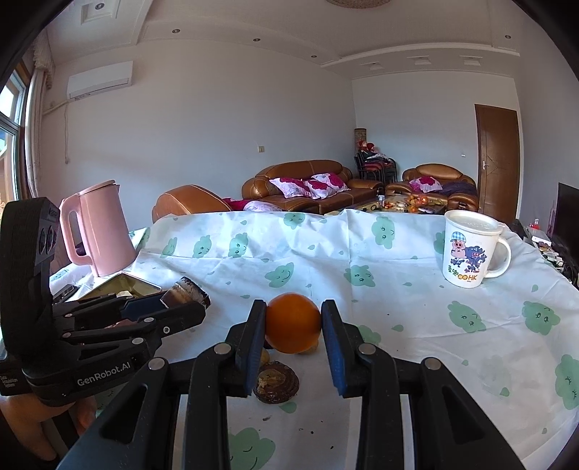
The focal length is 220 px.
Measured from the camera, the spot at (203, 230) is 48.8 centimetres away.
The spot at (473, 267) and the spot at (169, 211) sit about 170.2 centimetres from each other.
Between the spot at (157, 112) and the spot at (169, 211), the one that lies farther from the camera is the spot at (157, 112).
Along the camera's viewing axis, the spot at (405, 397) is 12.4 centimetres out.
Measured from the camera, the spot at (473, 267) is 23.5 centimetres away.
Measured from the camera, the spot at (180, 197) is 135.5 centimetres away.
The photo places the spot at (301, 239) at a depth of 41.6 centimetres.
